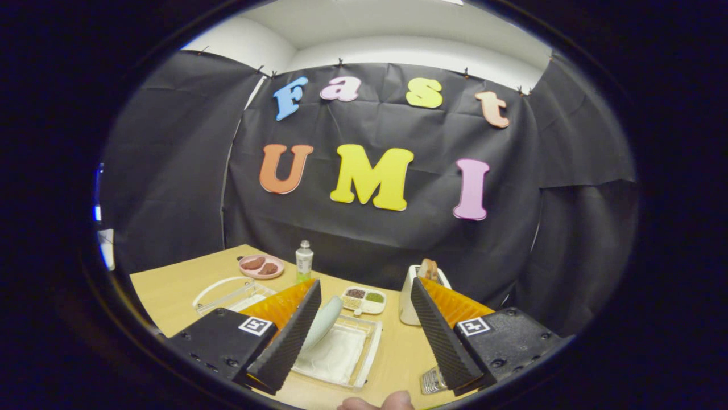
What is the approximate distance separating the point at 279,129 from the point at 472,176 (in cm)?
102.9

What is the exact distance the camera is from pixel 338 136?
0.794 m

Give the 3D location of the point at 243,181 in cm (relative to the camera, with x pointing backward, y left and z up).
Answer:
(-86.4, 72.4, 18.9)

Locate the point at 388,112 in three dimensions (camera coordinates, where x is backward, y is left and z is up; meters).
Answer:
(-0.761, -0.093, 0.538)

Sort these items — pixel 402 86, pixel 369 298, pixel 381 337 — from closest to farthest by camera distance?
pixel 381 337, pixel 369 298, pixel 402 86

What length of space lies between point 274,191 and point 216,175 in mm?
449

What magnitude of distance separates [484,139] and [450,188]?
0.362 m

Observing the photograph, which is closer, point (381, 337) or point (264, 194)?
point (381, 337)

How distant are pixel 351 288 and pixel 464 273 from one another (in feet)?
1.742

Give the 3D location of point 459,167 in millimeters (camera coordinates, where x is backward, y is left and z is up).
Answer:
(-734, -408, 221)

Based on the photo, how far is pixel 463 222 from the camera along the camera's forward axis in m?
0.740

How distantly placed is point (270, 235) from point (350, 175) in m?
0.555

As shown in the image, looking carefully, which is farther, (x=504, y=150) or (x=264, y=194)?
(x=264, y=194)

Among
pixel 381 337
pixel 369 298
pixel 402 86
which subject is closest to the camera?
pixel 381 337

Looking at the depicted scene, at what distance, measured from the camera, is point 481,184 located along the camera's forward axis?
0.718 metres

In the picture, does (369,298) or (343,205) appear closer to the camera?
(369,298)

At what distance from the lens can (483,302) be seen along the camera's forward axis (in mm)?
715

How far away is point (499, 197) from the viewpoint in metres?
0.704

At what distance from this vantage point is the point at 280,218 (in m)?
0.854

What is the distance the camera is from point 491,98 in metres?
0.667

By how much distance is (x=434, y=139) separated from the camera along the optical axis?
0.747 meters

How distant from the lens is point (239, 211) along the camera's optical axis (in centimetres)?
88.1

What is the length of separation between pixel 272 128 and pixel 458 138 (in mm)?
987
